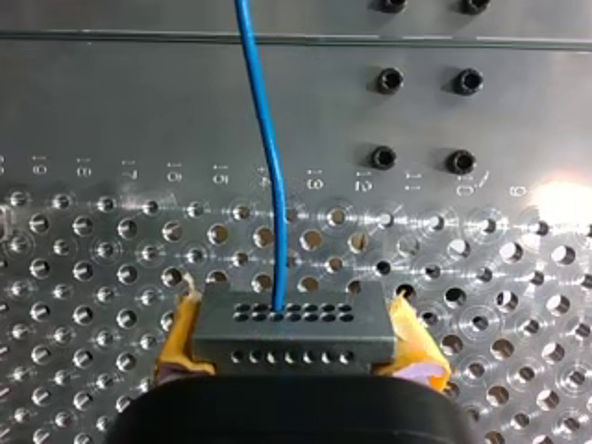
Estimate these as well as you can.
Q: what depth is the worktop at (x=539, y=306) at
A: ~22.7 centimetres
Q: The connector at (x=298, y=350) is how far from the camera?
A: ~10.9 centimetres
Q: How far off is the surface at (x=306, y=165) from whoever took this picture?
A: ~23.1 centimetres
